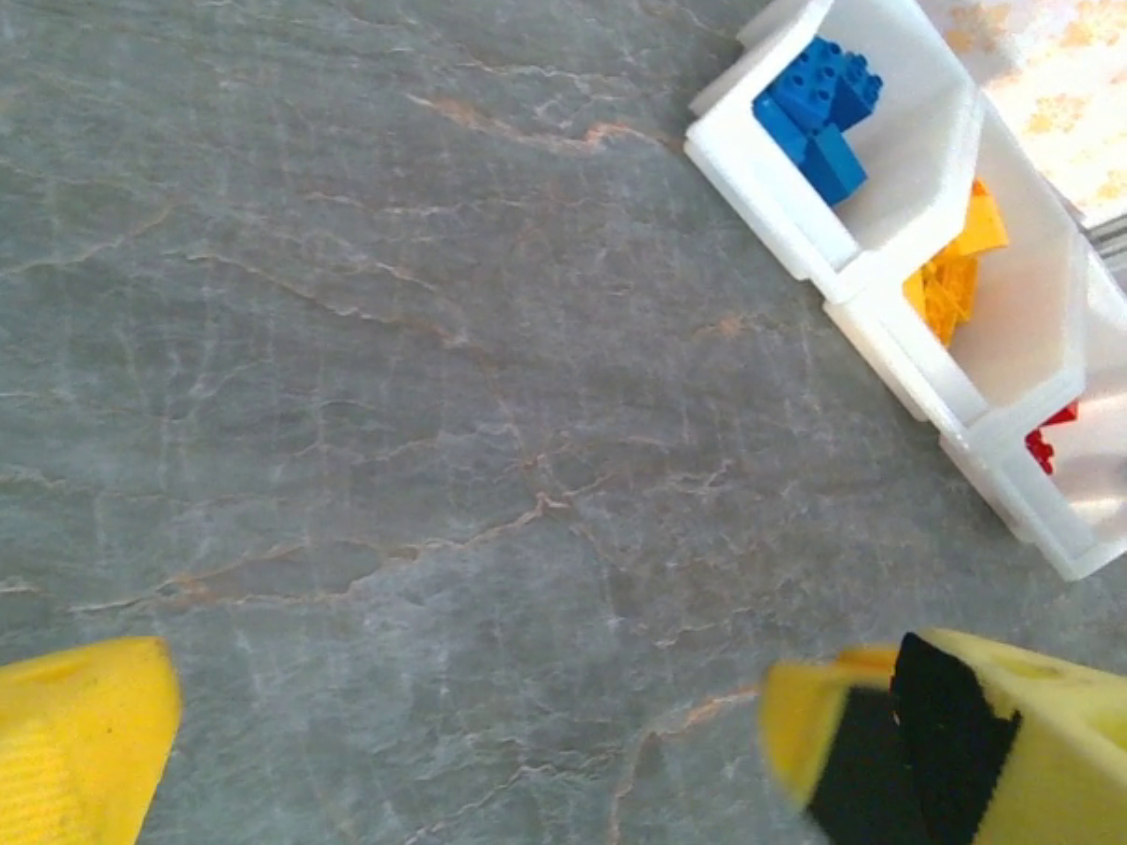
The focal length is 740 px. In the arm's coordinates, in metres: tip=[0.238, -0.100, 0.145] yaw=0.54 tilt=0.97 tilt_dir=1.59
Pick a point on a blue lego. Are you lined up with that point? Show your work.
Blue lego: pixel (831, 165)
Going straight down, the gripper lands at: (240, 668)
Gap right in the image ≈ 0.273 m
Gap up in the image ≈ 0.256 m
Image right, in the arm's axes = (cos(yaw), sin(yaw)) = (cos(0.54), sin(0.54)) = (0.858, 0.514)
Image up, in the arm's axes = (-sin(yaw), cos(yaw)) = (-0.514, 0.858)
Move = gap right × image right + gap up × image up = 0.273 × (0.858, 0.514) + 0.256 × (-0.514, 0.858) = (0.103, 0.360) m
Goal = tip + move = (0.238, -0.100) + (0.103, 0.360) = (0.341, 0.260) m
Length of the move = √(0.103² + 0.360²) = 0.374 m
Lined up (within 0.02 m)? 0.374 ≥ 0.02, so no
